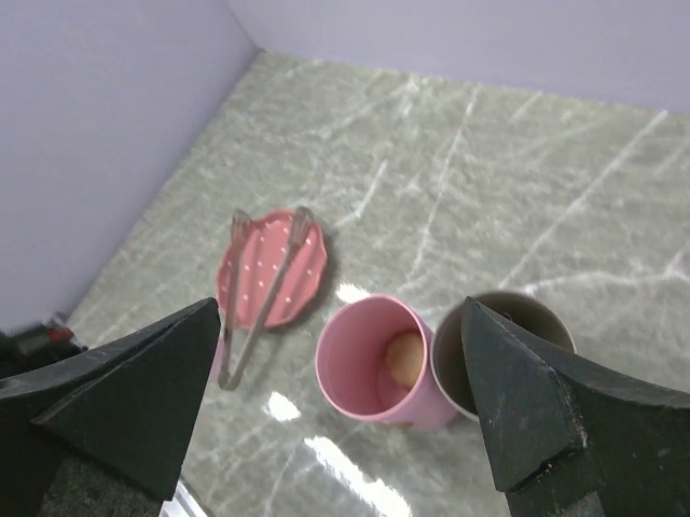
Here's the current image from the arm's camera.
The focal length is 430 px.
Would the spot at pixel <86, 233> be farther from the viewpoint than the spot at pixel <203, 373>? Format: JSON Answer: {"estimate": true}
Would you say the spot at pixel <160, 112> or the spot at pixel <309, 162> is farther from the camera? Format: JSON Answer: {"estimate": "spot at pixel <160, 112>"}
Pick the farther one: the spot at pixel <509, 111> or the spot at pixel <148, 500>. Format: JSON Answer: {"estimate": "spot at pixel <509, 111>"}
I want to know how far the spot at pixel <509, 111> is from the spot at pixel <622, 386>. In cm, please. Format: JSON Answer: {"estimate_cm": 58.9}
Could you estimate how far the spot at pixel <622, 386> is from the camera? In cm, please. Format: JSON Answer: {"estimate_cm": 7.6}
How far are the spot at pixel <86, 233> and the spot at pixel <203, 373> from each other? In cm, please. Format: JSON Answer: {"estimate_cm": 85.0}
